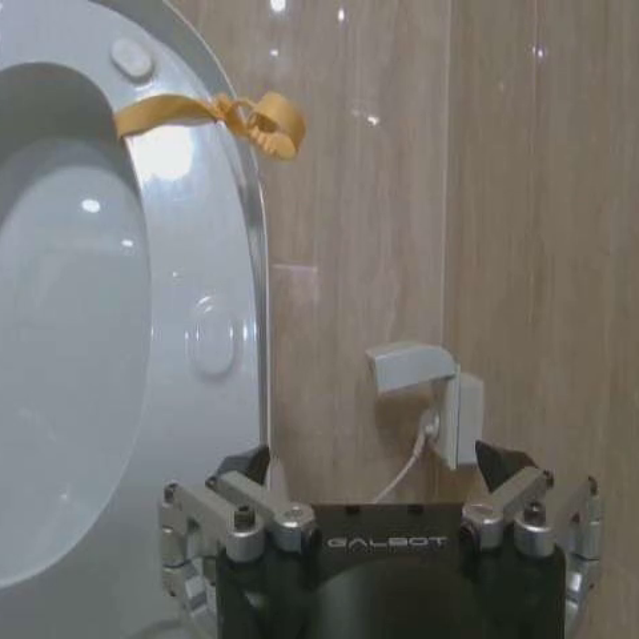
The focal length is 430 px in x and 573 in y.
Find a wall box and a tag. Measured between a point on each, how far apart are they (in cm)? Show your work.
Wall box: pixel (441, 398), depth ≈ 55.9 cm
Tag: pixel (226, 119), depth ≈ 32.7 cm
Difference in the image plane ≈ 27.9 cm
Depth difference = 55.9 - 32.7 = 23.2 cm
Total distance = √(difference in the image plane² + depth difference²) = √(27.9² + 23.2²) = 36.3 cm
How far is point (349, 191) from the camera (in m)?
0.70
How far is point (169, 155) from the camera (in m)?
0.35
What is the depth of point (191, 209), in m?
0.34
